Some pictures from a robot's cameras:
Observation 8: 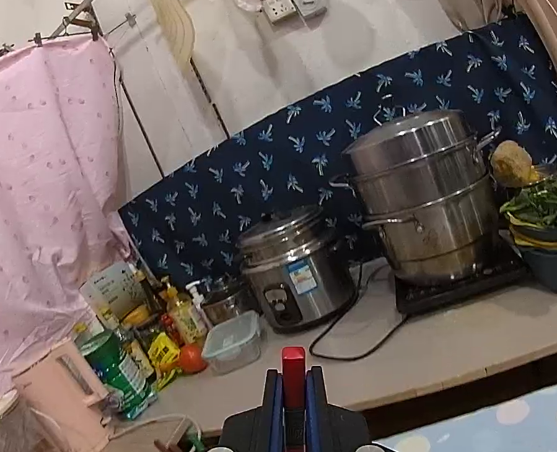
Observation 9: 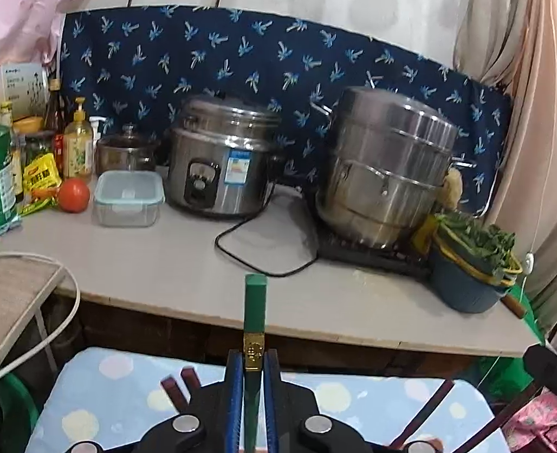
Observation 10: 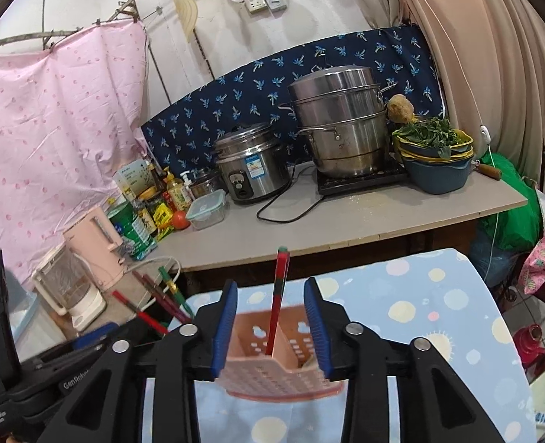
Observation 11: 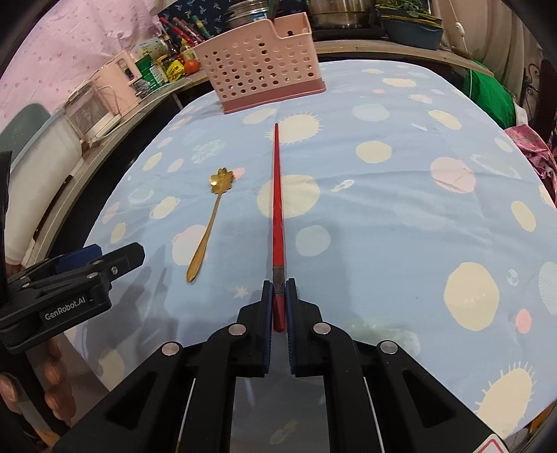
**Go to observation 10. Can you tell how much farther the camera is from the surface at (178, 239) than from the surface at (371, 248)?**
267 millimeters

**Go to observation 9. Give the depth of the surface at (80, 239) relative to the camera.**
553 millimeters

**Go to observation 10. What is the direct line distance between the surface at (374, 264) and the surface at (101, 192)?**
1040 millimeters

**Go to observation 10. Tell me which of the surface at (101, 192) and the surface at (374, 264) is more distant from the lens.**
the surface at (101, 192)

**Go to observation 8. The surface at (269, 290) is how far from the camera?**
879 millimeters

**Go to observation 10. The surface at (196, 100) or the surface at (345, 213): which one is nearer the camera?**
the surface at (345, 213)

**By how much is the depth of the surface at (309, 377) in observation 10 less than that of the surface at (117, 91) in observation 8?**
1070 millimeters

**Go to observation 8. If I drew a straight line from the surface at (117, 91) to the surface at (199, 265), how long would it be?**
722 millimeters

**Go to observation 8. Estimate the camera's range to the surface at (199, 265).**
1287 millimeters

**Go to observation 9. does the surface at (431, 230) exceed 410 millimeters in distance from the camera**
yes

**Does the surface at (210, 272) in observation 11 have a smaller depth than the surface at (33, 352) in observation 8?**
yes

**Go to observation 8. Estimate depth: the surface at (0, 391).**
651 millimeters

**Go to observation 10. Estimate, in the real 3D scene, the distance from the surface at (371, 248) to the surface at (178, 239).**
643 millimeters

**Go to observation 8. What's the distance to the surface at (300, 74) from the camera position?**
1132 millimeters

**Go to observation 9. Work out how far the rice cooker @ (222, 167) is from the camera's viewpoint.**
677 millimeters

